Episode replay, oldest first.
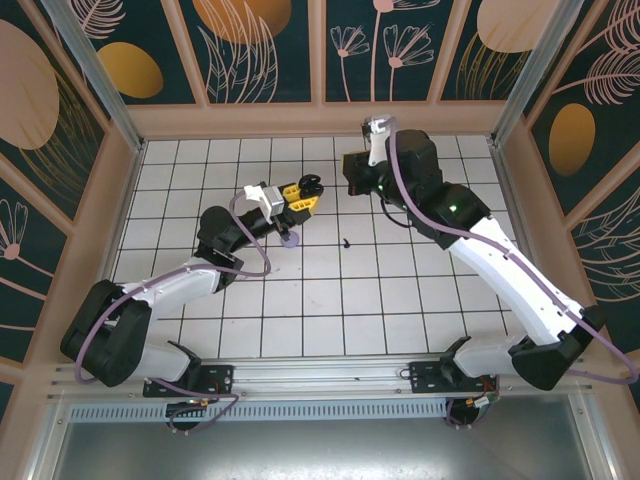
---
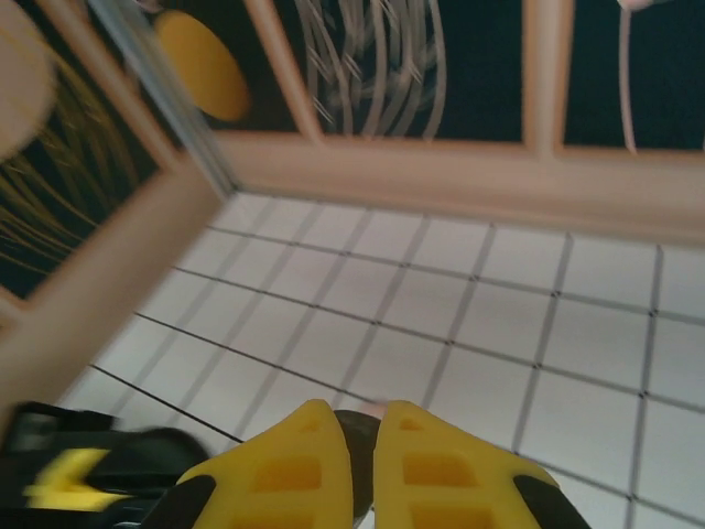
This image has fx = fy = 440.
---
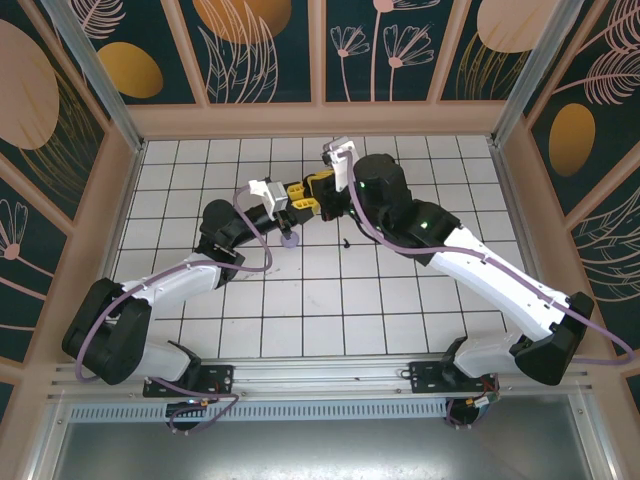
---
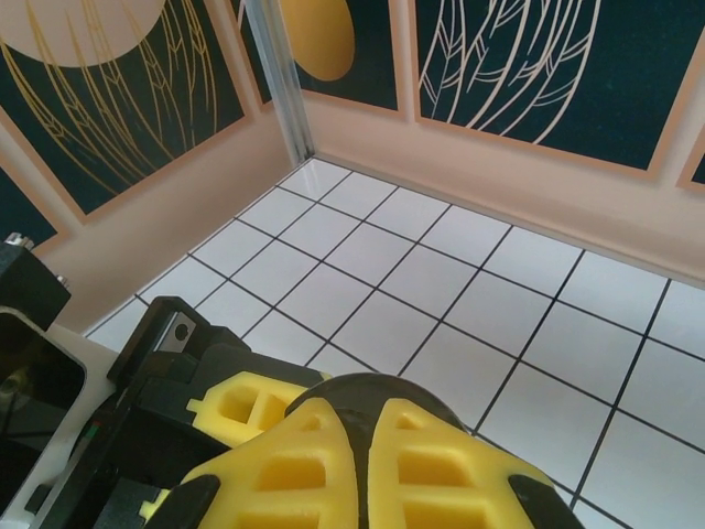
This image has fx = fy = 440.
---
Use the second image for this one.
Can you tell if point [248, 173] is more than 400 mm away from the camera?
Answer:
Yes
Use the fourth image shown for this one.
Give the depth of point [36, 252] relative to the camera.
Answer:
Roughly 588 mm
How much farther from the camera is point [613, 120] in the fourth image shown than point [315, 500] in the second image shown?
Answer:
425 mm
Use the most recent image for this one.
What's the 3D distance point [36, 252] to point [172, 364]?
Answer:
Roughly 587 mm
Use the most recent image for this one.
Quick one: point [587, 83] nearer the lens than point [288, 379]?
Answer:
No
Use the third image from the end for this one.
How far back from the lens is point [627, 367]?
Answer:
Roughly 445 mm
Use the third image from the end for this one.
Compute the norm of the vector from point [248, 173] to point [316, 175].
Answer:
Roughly 173 mm
